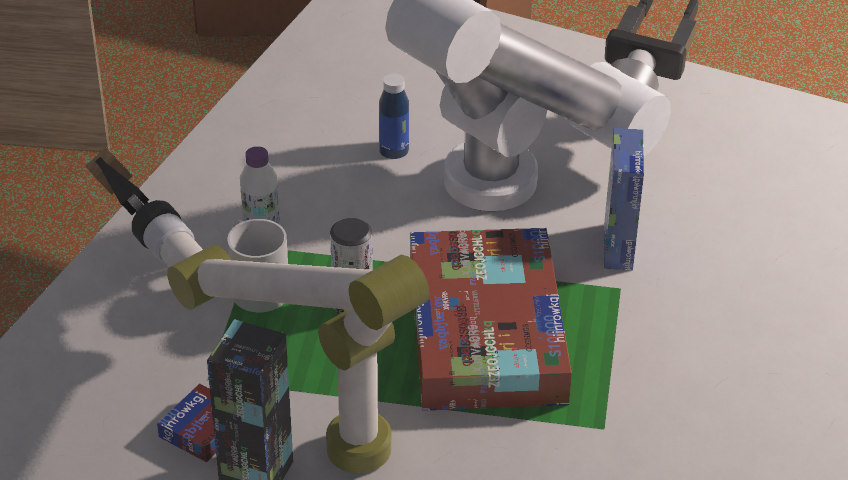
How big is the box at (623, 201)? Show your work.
Actual span ≈ 19.0 cm
Edge pixels: (617, 268), (630, 129)
Span in the image = √((630 − 617)² + (268 − 129)²) = 140 px
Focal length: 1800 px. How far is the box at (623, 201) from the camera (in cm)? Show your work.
Depth = focal length × actual span ÷ span in the image = 1800 × 19.0 ÷ 140 = 244.3 cm
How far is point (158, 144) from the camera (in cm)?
360.8
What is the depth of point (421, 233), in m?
2.392
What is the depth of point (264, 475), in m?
2.082
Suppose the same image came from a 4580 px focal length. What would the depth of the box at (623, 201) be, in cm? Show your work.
Depth = focal length × actual span ÷ span in the image = 4580 × 19.0 ÷ 140 = 621.6 cm
